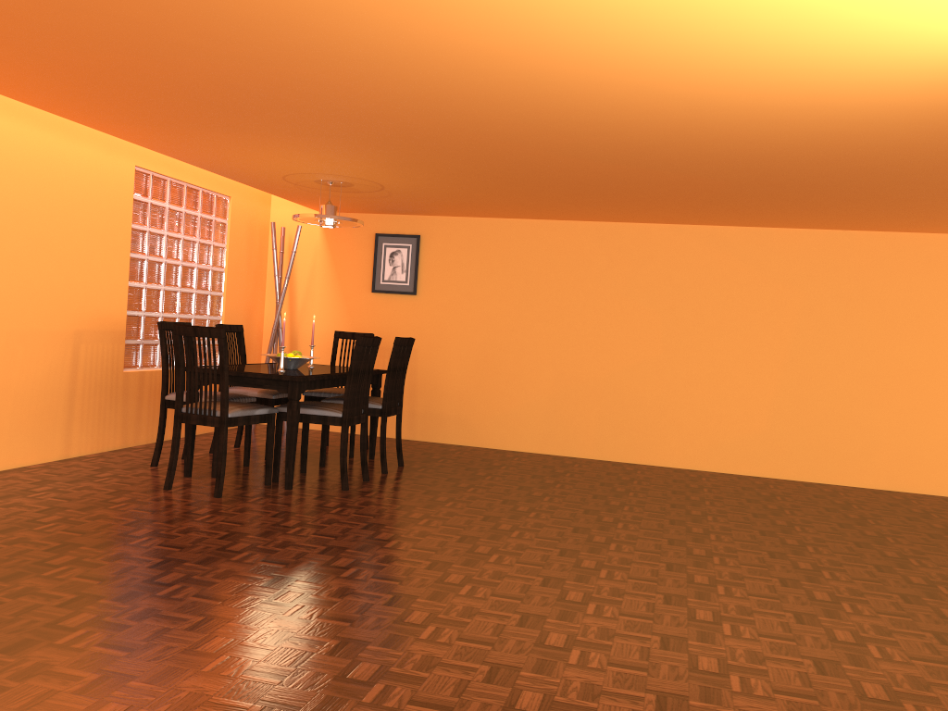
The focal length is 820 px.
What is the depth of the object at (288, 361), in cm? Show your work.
Edges: (265, 360), (310, 360)
Real size ≈ 26.2 cm
Size in the image = 310 - 265 = 45 px
Depth = focal length × real size / size in the image = 820 × 26.2 / 45 = 477.4 cm
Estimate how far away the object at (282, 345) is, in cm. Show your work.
Edges: (284, 312), (281, 370)
Real size ≈ 31.3 cm
Size in the image = √((284 - 281)² + (370 - 312)²) = 58 px
Depth = focal length × real size / size in the image = 820 × 31.3 / 58 = 442.5 cm
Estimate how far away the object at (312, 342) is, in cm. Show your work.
Edges: (313, 315), (311, 368)
Real size ≈ 32.2 cm
Size in the image = √((313 - 311)² + (368 - 315)²) = 53 px
Depth = focal length × real size / size in the image = 820 × 32.2 / 53 = 498.2 cm
